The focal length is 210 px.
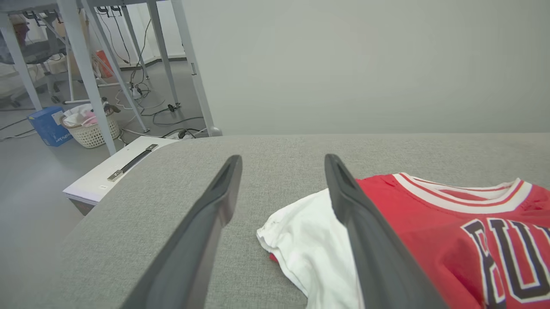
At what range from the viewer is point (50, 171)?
3.321 ft

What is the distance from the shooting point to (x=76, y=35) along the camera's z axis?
71.4 centimetres

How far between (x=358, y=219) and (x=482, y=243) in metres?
0.150

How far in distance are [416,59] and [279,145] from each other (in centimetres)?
41.7

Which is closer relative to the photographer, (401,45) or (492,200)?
(492,200)

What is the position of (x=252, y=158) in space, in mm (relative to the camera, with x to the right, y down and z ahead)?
(-37, 18, 359)

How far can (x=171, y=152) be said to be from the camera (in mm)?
414

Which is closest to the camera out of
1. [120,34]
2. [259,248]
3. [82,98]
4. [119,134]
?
[259,248]

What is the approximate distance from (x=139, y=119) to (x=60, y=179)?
471 mm

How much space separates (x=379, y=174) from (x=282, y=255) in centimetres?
18.6

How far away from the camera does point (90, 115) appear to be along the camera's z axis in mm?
1115

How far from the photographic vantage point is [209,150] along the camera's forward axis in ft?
1.304

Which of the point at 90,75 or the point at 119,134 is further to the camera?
the point at 119,134

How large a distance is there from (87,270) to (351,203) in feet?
0.983

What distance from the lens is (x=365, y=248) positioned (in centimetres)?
6.5

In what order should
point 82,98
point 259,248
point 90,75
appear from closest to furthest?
point 259,248
point 90,75
point 82,98

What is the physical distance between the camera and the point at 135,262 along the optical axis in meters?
0.223

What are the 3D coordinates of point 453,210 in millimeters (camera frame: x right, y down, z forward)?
(197, 69, 222)

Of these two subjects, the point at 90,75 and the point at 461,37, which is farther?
the point at 90,75

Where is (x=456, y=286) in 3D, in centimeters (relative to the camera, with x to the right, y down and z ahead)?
(12.3, 9.4, 13.4)

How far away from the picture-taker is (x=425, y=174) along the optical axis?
29.1 cm

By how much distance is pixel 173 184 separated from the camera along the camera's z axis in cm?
32.5

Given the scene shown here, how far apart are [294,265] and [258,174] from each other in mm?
151
